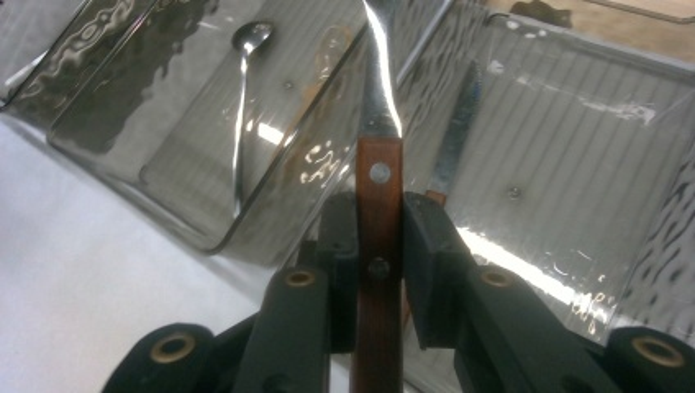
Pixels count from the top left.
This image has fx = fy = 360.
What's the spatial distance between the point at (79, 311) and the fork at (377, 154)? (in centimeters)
29.5 cm
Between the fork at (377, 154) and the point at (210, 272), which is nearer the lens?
the fork at (377, 154)
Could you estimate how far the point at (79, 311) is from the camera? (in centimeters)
26.7 cm
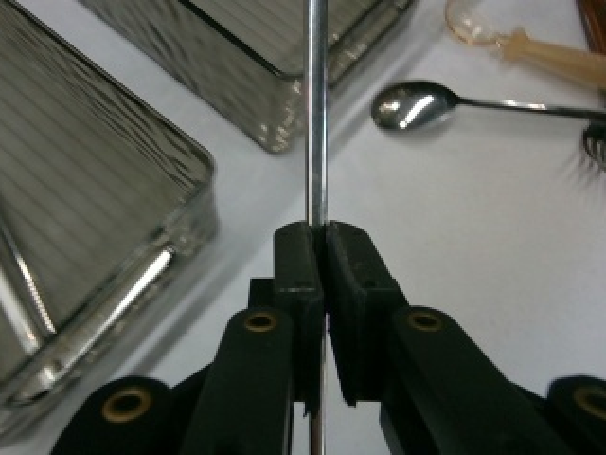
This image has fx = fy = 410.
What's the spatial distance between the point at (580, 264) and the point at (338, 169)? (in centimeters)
15.7 cm
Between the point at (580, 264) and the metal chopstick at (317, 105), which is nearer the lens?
the metal chopstick at (317, 105)
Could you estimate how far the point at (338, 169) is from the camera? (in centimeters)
25.3 cm
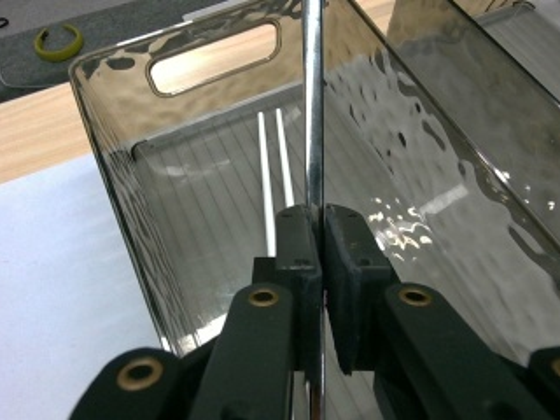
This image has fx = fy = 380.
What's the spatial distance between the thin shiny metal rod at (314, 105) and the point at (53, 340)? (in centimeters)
20.1 cm
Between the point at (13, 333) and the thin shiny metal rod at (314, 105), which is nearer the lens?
the thin shiny metal rod at (314, 105)
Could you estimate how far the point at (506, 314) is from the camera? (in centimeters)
19.2 cm
